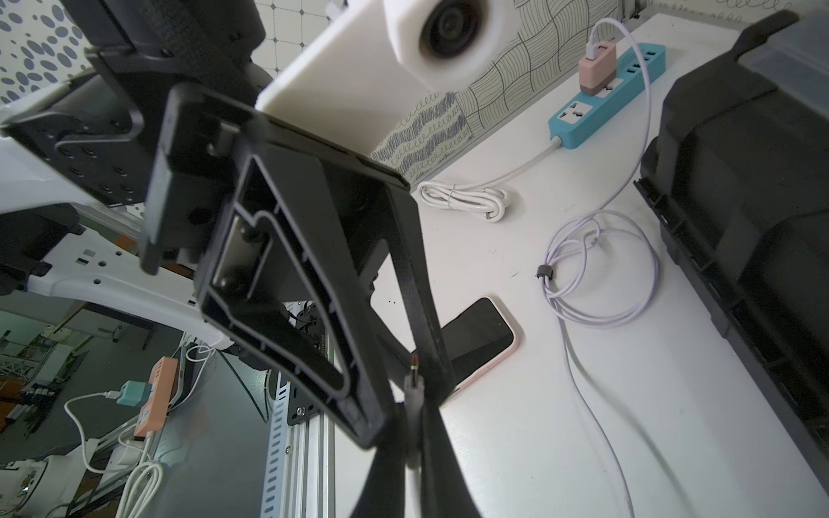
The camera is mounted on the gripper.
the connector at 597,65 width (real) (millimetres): 55
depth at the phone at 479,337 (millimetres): 365
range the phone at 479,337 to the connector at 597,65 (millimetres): 380
